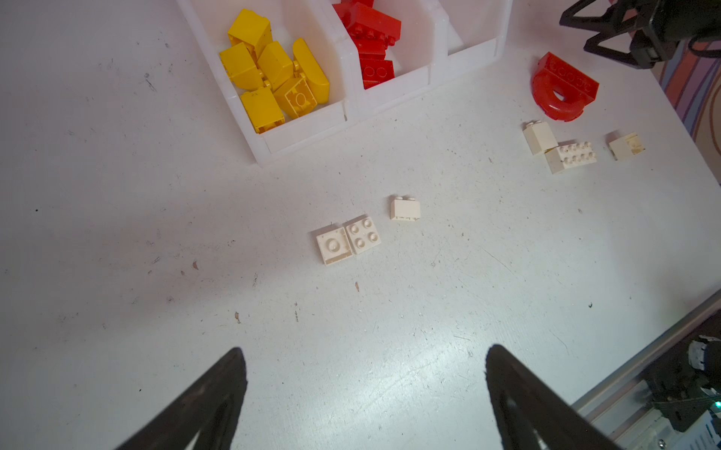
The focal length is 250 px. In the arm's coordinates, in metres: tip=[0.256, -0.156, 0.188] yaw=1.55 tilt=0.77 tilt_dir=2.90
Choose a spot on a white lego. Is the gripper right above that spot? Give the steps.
White lego: at (574, 155)
Going straight down, the gripper lands at: (325, 322)
Offset right in the picture ≈ 0.345 m
Offset up in the picture ≈ 0.205 m
Picture right, in the arm's axes = (cos(yaw), sin(yaw)) = (cos(1.55), sin(1.55)) = (0.021, 1.000)
Picture up, in the arm's axes = (-sin(yaw), cos(yaw)) = (-1.000, 0.021)
Move = offset right × picture right + offset up × picture up = 0.345 × (0.021, 1.000) + 0.205 × (-1.000, 0.021) = (-0.198, 0.349) m
New position = tip + move = (0.256, -0.156) + (-0.198, 0.349) = (0.058, 0.193) m
Distance to move = √((-0.198)² + 0.349²) = 0.401 m
Lined up (within 0.02 m)? 0.401 ≥ 0.02, so no
